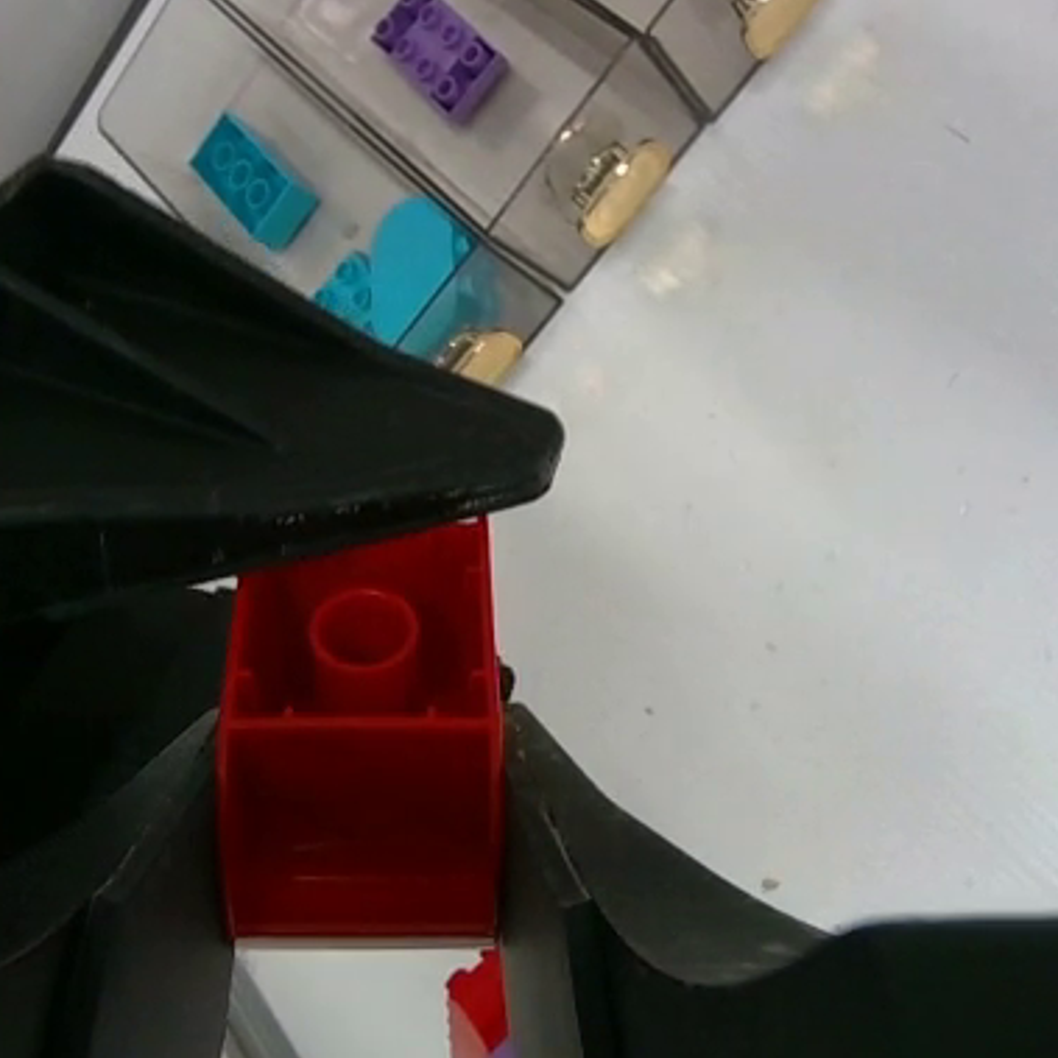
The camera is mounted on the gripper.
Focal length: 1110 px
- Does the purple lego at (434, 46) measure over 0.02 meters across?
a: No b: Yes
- b
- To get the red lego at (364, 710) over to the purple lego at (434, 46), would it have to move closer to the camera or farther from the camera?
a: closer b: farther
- b
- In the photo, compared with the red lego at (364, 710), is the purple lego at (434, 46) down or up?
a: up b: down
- a
